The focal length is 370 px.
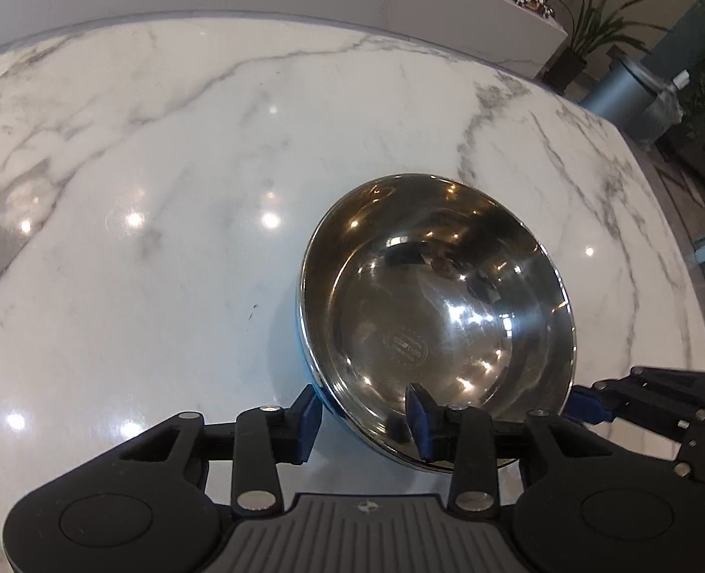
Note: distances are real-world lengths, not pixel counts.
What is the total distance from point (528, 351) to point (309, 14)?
4.377 feet

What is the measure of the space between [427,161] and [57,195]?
27.0 centimetres

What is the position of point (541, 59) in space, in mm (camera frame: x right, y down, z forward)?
(792, -986, 1215)

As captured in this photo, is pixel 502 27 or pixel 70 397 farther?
pixel 502 27

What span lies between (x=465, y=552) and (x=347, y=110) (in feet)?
0.964

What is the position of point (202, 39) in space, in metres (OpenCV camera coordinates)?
(-0.143, -0.236, 0.273)

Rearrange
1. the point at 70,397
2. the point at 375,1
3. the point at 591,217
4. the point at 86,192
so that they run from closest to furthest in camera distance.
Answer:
1. the point at 70,397
2. the point at 86,192
3. the point at 591,217
4. the point at 375,1

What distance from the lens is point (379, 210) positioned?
0.173 m

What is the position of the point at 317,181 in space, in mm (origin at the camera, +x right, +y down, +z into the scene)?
(-23, -69, 235)

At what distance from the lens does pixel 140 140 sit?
211 millimetres

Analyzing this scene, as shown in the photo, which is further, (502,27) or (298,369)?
(502,27)

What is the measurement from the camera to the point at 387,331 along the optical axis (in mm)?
175

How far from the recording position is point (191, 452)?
73 mm

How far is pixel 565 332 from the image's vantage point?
6.24 inches

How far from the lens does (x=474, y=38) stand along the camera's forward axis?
3.777 feet

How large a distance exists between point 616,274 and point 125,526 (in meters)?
0.398

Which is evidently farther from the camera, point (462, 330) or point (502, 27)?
point (502, 27)

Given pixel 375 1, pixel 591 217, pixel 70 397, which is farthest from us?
pixel 375 1

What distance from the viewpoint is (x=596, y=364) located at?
24.5cm

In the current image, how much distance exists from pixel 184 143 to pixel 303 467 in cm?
21.3

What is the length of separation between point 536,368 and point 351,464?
0.103 meters

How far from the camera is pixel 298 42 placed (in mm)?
302

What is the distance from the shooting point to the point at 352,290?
0.181m
